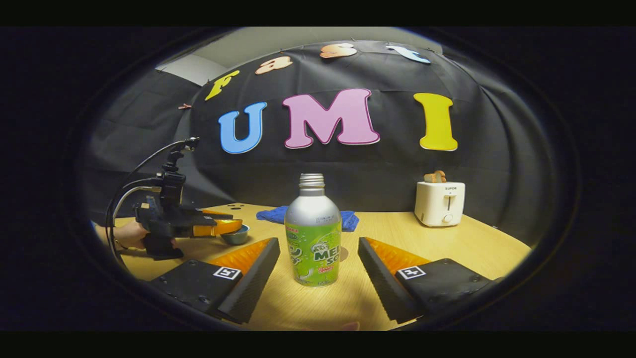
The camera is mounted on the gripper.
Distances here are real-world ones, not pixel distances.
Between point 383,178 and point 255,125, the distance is 56.0 centimeters.
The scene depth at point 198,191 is 59.0 centimeters.
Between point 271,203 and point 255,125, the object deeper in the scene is point 271,203.
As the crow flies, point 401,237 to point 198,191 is 82.1 centimeters.
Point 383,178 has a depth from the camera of 55.2 centimeters.
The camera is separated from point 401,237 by 34.3 centimeters.
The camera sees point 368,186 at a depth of 57.1 centimeters.
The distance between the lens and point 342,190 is 59.3 centimeters.
